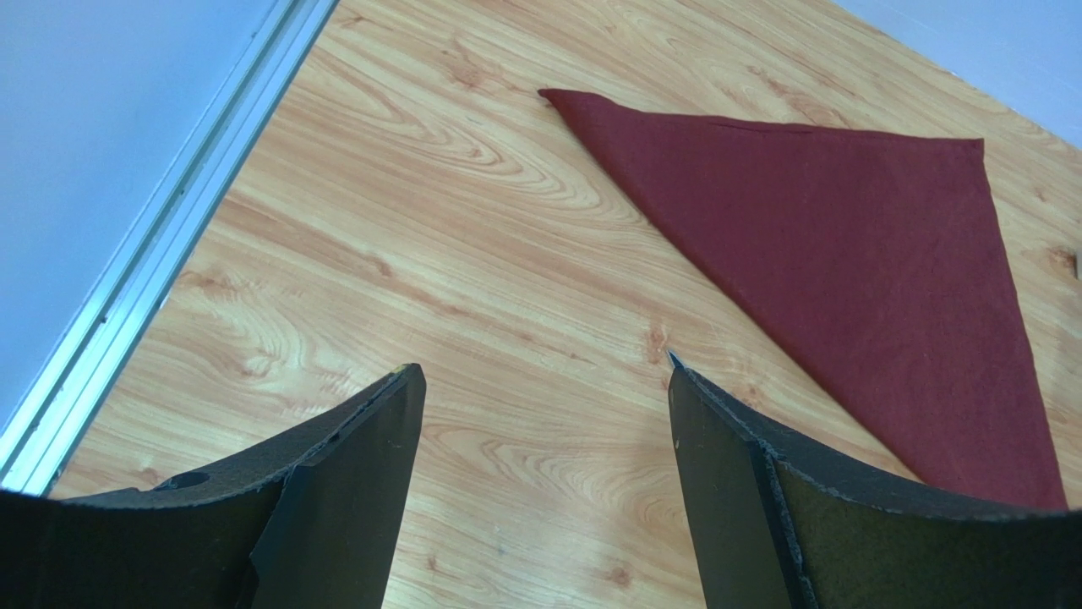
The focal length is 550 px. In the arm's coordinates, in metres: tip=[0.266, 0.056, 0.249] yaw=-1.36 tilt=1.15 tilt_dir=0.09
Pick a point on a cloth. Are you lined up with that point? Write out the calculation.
Cloth: pixel (832, 221)
Going straight down, the gripper lands at: (453, 422)
Gap right in the picture: about 0.331 m
Gap up in the picture: about 0.188 m
Picture right, in the arm's axes = (cos(yaw), sin(yaw)) = (cos(-1.36), sin(-1.36)) = (0.209, -0.978)
Picture up, in the arm's axes = (-sin(yaw), cos(yaw)) = (0.978, 0.209)
Move = gap right * picture right + gap up * picture up = 0.331 * (0.209, -0.978) + 0.188 * (0.978, 0.209) = (0.253, -0.284) m
Goal = tip + move = (0.266, 0.056) + (0.253, -0.284) = (0.519, -0.228) m
Distance to move = sqrt(0.253^2 + (-0.284)^2) = 0.380 m
Lined up (within 0.02 m)? 0.380 >= 0.02, so no
